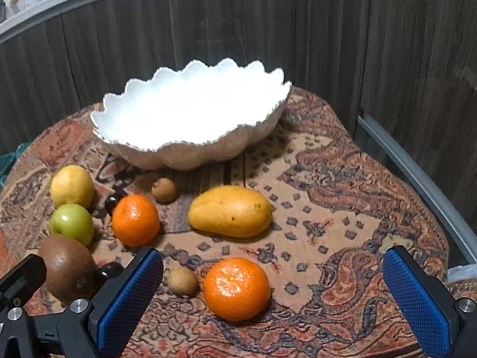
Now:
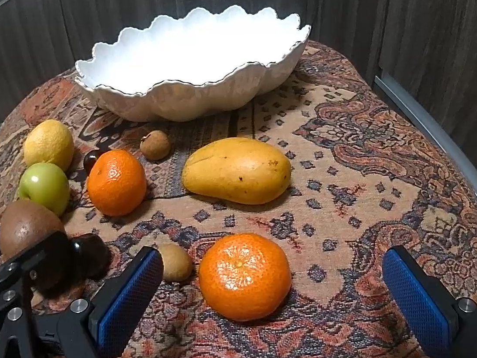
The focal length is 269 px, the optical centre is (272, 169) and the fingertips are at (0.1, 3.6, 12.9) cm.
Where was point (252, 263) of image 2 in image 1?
[240, 277]
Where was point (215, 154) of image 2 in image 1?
[213, 199]
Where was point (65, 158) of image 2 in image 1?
[88, 198]
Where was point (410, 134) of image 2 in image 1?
[378, 173]
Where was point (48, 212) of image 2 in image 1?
[79, 244]
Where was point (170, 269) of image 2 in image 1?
[180, 284]
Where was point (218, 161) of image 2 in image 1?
[216, 204]
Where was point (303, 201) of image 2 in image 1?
[282, 234]
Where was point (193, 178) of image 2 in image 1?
[196, 217]
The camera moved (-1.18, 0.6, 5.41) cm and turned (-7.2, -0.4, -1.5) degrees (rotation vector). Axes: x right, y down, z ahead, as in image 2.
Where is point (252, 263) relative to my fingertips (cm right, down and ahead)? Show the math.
Match in image 1: (240, 277)
Lens distortion: too large to triangulate
Estimated depth: about 11.6 cm
Right of the camera: about -0.9 cm
Down from the camera: about 4.2 cm
From the fingertips = (right, down, depth) - fingertips = (-0.9, 4.2, 11.6) - (0.1, 3.6, 12.9) = (-1.0, 0.6, -1.3) cm
Between the fingers? yes
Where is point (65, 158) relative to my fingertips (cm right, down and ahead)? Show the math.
Match in image 1: (88, 198)
Lens distortion: too large to triangulate
Estimated depth: about 19.1 cm
Right of the camera: about -18.8 cm
Down from the camera: about -1.1 cm
From the fingertips = (right, down, depth) - fingertips = (-18.8, -1.1, 19.1) - (0.1, 3.6, 12.9) = (-18.9, -4.7, 6.2) cm
Between the fingers? no
